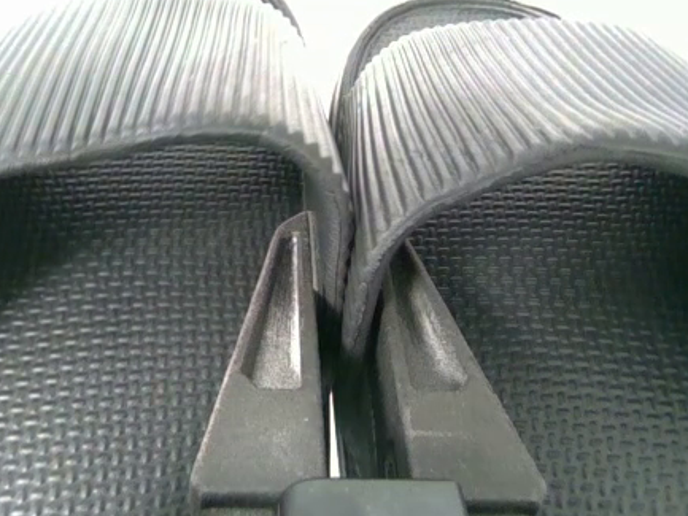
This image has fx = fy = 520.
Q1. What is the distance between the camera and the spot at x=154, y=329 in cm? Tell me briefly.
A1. Close to 13.1 cm.

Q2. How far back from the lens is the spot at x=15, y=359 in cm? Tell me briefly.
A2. Maybe 12.6 cm.

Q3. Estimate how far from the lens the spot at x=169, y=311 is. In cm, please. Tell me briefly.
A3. 13.4 cm or so.

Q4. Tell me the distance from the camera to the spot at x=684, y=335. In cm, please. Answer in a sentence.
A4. That's 14.6 cm.

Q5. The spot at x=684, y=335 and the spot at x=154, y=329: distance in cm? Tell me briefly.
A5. Around 14.0 cm.

